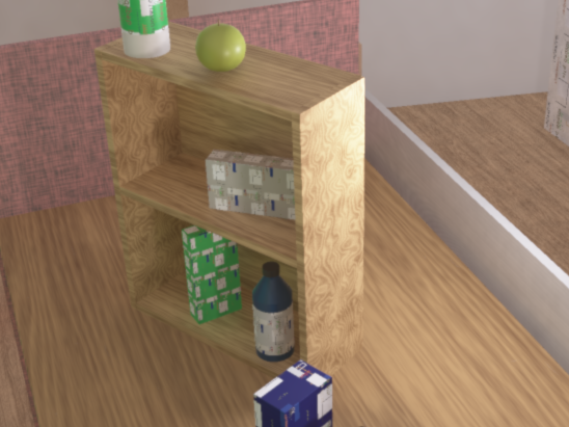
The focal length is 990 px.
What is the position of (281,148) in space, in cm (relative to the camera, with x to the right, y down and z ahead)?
(-0.4, -11.3, 170.1)

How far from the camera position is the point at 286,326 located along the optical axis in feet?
5.62

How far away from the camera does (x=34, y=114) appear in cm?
213.9

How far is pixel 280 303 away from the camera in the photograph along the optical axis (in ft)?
5.51

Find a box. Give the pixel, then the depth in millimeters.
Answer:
[250, 184], 1647 millimeters

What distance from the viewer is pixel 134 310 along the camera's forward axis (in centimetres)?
191.6

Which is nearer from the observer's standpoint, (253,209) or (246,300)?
(253,209)

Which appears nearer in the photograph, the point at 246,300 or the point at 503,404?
the point at 503,404

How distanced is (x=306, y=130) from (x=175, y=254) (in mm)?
611

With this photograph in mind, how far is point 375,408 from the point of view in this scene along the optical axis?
165.2cm

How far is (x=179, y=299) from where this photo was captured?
1913mm

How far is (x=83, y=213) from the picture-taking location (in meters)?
2.23

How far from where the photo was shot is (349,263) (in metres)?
1.66

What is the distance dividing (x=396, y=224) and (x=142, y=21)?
2.645ft

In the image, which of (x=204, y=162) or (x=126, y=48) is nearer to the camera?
(x=126, y=48)

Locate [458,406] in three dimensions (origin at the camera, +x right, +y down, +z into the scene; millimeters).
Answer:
(292, 324, 1647)

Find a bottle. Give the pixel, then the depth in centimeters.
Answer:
[273,316], 169.0 centimeters

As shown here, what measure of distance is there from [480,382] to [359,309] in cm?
24.4

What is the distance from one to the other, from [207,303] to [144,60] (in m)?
0.48
